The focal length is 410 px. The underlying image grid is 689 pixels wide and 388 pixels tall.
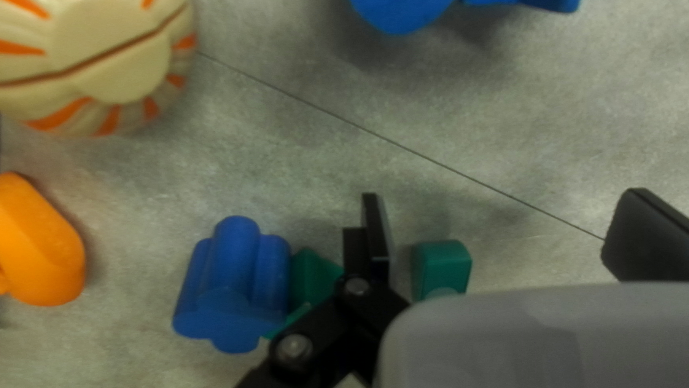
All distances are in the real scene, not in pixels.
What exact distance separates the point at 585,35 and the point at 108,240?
0.211 metres

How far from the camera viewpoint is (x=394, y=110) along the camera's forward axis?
6.02 inches

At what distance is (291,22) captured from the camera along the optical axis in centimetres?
13.2

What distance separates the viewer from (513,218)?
0.626 feet

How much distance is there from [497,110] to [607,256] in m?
0.068

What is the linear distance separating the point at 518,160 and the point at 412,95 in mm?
56

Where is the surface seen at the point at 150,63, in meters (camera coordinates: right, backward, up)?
(-0.051, -0.109, 0.035)

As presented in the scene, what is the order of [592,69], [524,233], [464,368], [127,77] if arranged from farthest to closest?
[524,233], [592,69], [127,77], [464,368]

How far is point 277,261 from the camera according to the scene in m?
0.178

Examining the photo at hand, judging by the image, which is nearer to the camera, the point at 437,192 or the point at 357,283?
the point at 357,283

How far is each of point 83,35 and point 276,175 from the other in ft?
0.280

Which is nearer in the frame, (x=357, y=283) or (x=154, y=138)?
(x=357, y=283)

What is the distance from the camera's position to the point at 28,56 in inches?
3.66

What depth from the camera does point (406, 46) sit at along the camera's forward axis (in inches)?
5.44

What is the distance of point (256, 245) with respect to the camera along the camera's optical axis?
178 mm

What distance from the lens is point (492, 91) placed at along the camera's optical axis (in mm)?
150

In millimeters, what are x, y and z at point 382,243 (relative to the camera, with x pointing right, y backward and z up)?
(11, -117, -14)

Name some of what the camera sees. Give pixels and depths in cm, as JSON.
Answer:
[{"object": "blue block", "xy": [233, 285], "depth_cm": 15.6}, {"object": "striped ball", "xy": [92, 61], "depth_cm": 9.9}, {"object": "green block", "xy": [443, 265], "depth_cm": 17.3}]
